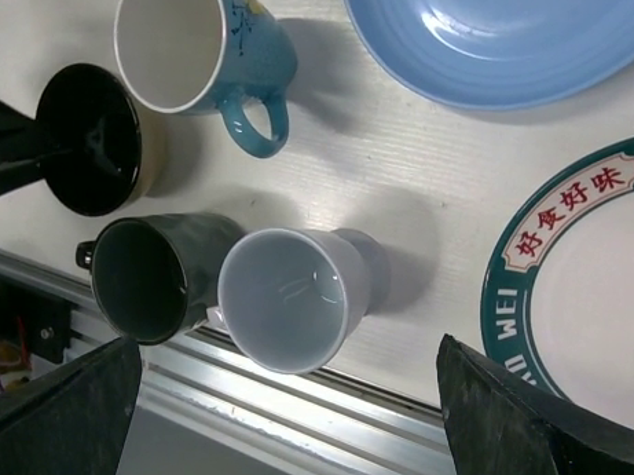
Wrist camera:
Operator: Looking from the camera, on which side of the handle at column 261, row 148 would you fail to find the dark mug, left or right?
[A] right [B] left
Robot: A
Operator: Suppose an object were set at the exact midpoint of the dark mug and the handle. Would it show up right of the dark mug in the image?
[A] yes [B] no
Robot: A
